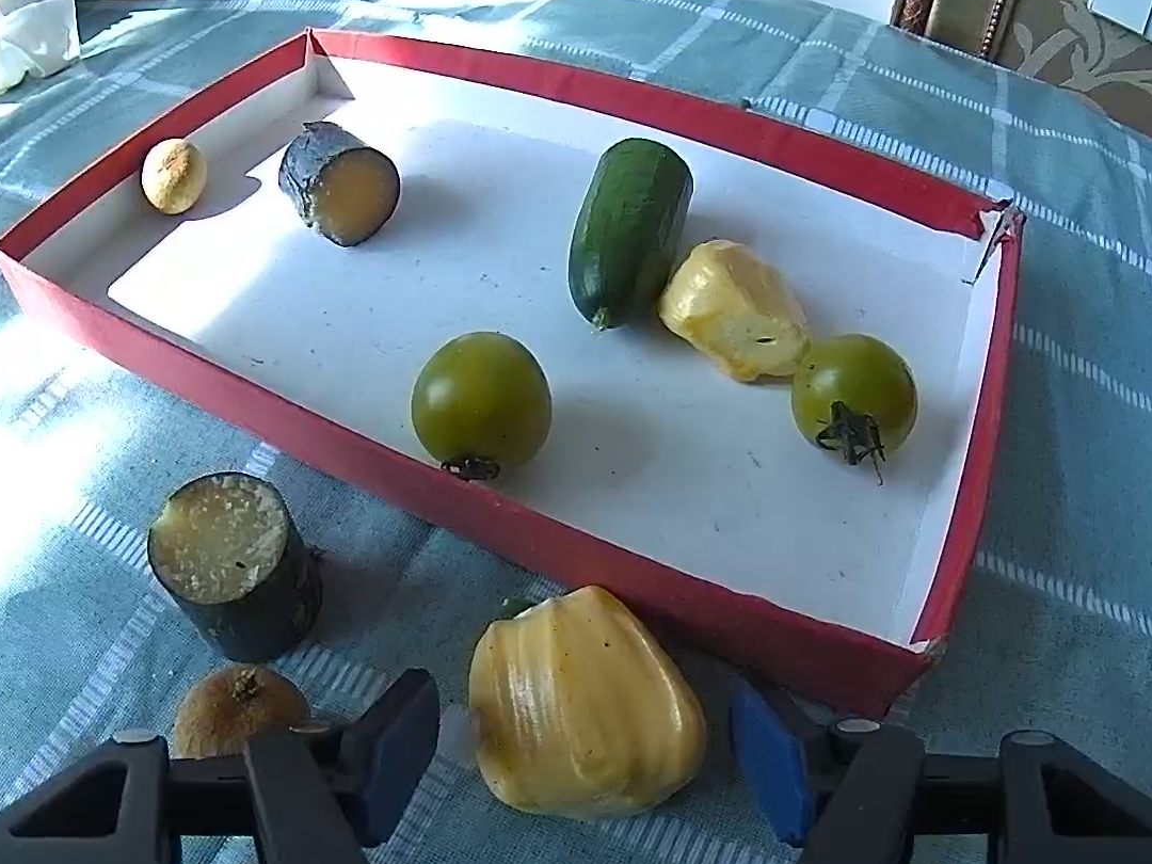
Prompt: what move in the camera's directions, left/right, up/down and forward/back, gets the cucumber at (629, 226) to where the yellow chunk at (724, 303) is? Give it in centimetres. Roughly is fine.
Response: right 3 cm / down 3 cm / back 1 cm

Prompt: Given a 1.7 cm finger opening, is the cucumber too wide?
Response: yes

